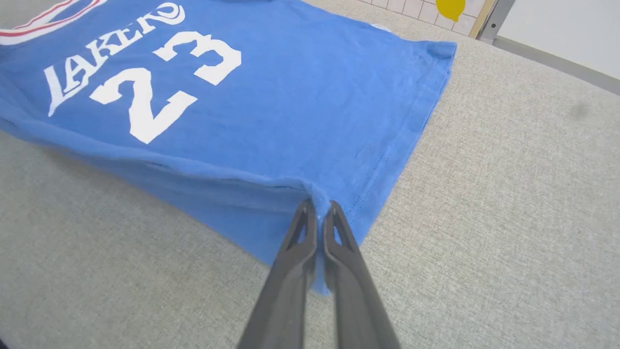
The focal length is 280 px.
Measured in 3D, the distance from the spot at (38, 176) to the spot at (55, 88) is 3.6 in.
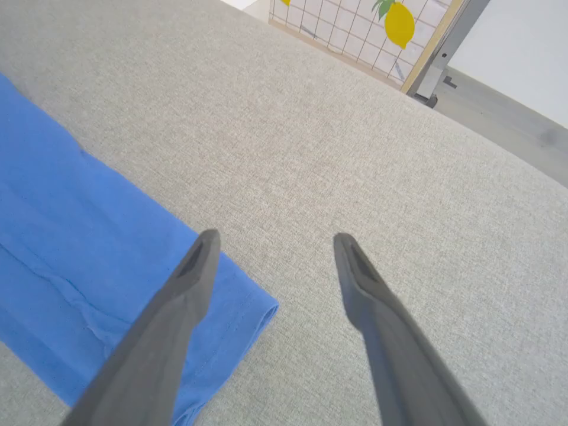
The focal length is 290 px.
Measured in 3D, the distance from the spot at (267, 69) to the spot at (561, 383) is 15.3 in.
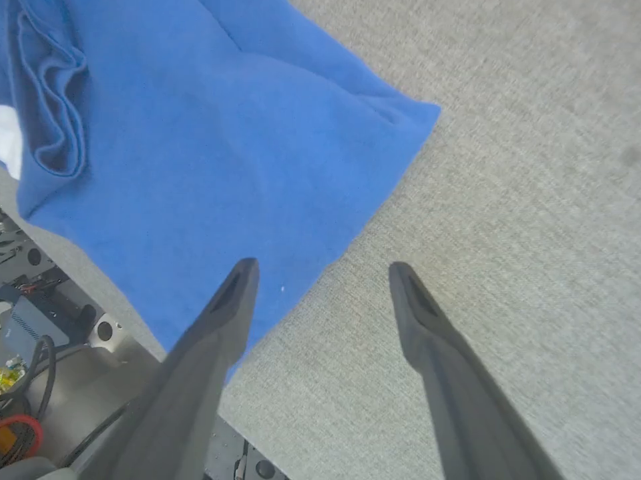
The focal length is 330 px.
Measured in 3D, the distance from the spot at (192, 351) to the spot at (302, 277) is 3.3 in.
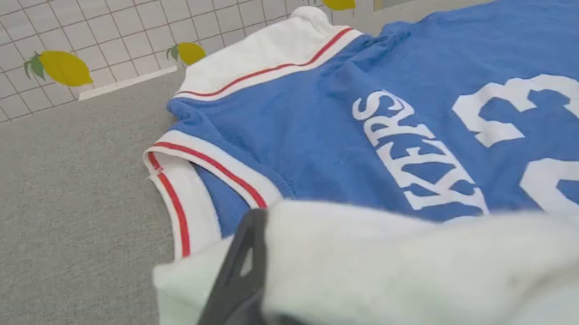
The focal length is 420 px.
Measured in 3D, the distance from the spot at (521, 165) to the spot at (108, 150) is 11.1 in.
